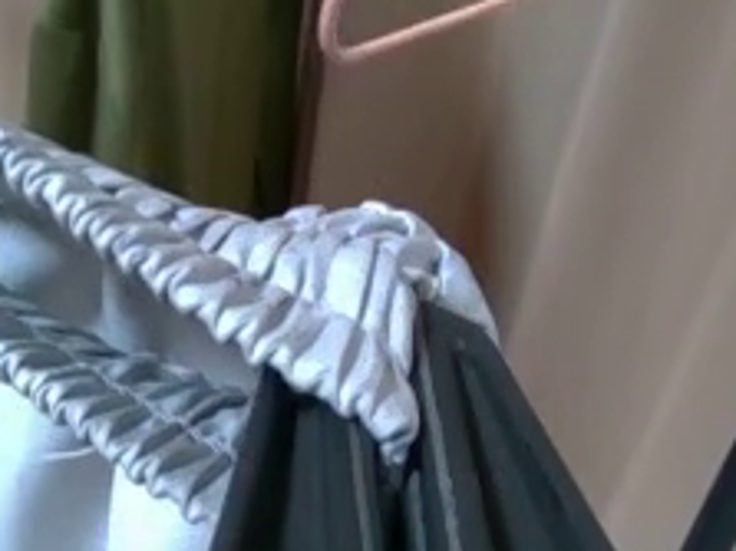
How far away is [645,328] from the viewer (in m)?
0.739

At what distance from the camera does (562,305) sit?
2.497 ft

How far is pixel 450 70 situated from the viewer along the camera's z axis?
2.381ft

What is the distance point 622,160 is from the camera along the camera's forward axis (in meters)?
0.700

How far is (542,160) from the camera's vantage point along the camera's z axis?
0.724 metres

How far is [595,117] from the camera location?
2.286 feet

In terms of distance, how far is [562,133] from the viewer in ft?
2.331

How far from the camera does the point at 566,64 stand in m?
0.690
